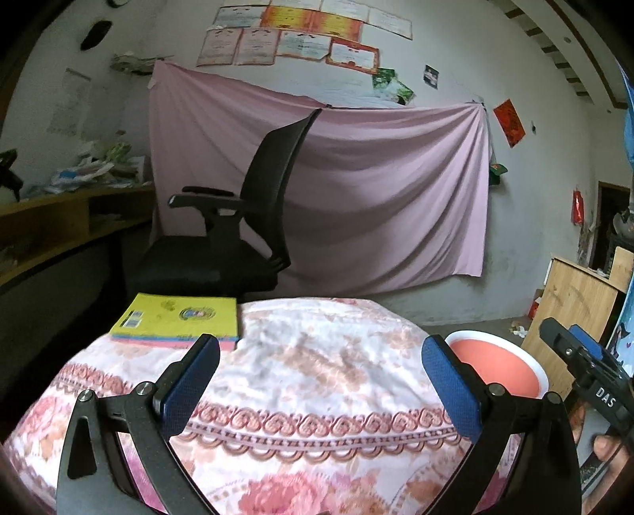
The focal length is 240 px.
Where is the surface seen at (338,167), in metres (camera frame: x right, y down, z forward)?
(0.092, -0.463, 1.064)

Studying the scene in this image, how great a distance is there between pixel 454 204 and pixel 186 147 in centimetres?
140.3

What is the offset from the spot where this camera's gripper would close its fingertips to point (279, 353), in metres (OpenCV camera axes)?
(-0.052, 0.083, 0.184)

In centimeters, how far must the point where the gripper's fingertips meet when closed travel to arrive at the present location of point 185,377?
7.5

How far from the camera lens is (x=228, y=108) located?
0.857 metres

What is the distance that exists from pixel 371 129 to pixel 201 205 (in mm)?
924

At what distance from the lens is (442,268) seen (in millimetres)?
1333

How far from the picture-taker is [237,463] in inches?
5.89

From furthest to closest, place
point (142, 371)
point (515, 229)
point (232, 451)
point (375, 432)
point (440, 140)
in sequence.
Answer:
point (515, 229)
point (440, 140)
point (142, 371)
point (375, 432)
point (232, 451)

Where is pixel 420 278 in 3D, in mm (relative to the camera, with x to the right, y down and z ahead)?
(584, 64, 1313)

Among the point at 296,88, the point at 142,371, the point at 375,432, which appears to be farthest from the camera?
the point at 296,88

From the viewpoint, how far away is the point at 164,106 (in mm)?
757

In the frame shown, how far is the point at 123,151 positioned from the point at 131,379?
41.29 inches

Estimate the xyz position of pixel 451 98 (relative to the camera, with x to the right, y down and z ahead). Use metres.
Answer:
(0.819, -1.042, 1.059)

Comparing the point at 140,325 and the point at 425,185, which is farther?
the point at 425,185

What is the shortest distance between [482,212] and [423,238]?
1.517 ft

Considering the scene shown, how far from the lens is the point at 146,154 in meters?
0.823

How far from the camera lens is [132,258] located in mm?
1005

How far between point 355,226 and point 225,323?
91.5 cm

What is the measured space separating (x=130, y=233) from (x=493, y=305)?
2.510 m

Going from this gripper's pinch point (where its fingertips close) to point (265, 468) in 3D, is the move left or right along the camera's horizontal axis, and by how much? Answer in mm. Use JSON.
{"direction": "left", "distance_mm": 45}

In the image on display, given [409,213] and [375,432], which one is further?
[409,213]

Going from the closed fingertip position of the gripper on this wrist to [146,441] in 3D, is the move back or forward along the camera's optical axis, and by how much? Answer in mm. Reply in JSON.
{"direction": "back", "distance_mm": 91}

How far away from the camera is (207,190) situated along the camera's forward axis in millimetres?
912

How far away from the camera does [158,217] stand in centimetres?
88.3

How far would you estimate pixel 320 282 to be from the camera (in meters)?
1.202
